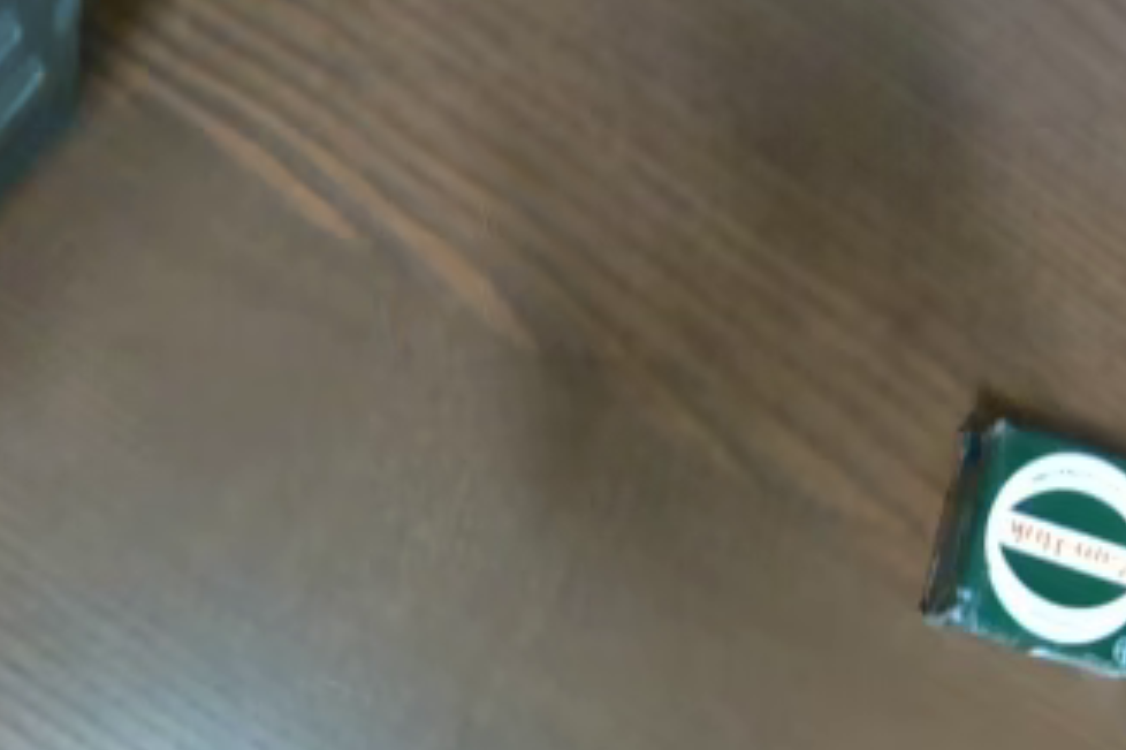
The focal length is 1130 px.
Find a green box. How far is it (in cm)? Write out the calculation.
Pixel: (1055, 533)
Endpoints: (1024, 648), (1077, 448)
Span in the image = √((1077 - 1024)² + (648 - 448)²) = 207 px
True span ≈ 6.2 cm
Distance from the camera = focal length · true span / span in the image = 1130 · 6.2 / 207 = 33.8 cm
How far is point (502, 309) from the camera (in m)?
0.338
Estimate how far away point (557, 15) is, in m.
0.348
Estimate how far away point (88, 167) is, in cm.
32.3
